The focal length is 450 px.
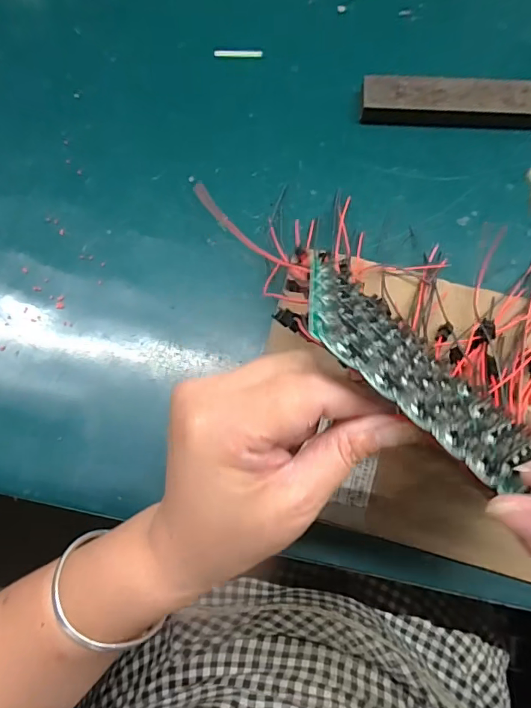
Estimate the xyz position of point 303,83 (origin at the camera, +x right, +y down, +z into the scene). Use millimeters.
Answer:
(30, -225, 417)

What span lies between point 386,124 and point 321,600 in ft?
1.282

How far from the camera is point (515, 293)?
35.8cm

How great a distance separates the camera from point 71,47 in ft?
1.380

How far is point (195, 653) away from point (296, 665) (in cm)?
7.5

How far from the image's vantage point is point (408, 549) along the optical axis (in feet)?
0.983

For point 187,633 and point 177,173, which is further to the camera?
point 177,173

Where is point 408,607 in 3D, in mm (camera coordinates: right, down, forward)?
(123, 220, 379)

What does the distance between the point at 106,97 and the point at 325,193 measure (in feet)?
0.682

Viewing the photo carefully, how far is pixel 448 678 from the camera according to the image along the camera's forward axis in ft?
1.152

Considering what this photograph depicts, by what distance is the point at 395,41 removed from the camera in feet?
1.427

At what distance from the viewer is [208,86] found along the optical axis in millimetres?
412

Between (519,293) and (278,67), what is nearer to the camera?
(519,293)

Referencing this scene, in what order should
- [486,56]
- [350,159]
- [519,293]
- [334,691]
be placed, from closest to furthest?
[334,691] < [519,293] < [350,159] < [486,56]

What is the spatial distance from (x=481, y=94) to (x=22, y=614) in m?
0.482

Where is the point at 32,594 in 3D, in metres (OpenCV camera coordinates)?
(-0.126, 0.130, 0.223)

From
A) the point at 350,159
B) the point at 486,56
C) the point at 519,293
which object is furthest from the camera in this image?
the point at 486,56

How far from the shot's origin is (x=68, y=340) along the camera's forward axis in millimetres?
333

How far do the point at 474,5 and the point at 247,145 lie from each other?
0.781 ft

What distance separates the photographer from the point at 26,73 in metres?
0.409

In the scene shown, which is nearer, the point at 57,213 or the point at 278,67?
the point at 57,213

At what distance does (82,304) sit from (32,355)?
53 mm

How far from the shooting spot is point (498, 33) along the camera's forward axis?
1.448 ft
